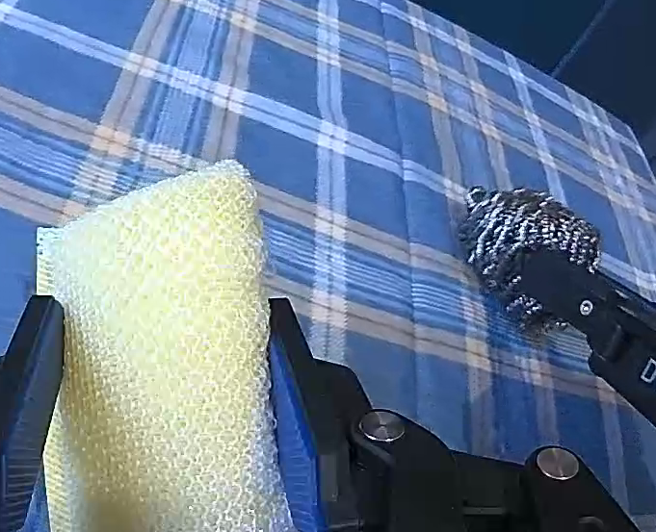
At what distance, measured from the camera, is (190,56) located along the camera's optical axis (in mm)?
242

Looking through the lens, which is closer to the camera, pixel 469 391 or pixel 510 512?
pixel 510 512

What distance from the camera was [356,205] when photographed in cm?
24.1

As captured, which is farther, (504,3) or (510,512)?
(504,3)

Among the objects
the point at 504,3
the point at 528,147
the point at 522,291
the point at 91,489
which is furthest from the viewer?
the point at 504,3

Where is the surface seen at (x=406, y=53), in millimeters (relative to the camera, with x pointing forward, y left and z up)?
(339, -51, 123)

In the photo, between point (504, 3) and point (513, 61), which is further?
point (504, 3)

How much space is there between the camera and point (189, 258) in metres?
0.114

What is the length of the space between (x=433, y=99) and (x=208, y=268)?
24.3 cm

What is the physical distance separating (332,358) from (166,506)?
0.098 meters

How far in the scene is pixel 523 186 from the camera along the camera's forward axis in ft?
1.048

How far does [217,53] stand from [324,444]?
21.4 cm

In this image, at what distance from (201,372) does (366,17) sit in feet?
0.970

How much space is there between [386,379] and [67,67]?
0.166 meters

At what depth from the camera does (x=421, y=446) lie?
8.4 cm

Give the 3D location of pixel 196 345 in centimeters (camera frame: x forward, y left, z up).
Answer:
(10.9, 2.4, -1.5)

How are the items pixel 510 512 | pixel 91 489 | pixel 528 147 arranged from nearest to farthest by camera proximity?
pixel 510 512 < pixel 91 489 < pixel 528 147

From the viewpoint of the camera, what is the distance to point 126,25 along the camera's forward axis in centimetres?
23.4

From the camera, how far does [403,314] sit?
0.728 feet

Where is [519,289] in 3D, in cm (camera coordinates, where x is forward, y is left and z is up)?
(23.4, -7.9, -1.2)

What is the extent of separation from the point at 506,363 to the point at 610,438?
74 millimetres

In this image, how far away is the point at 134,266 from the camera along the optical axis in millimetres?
113

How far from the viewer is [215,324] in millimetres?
111
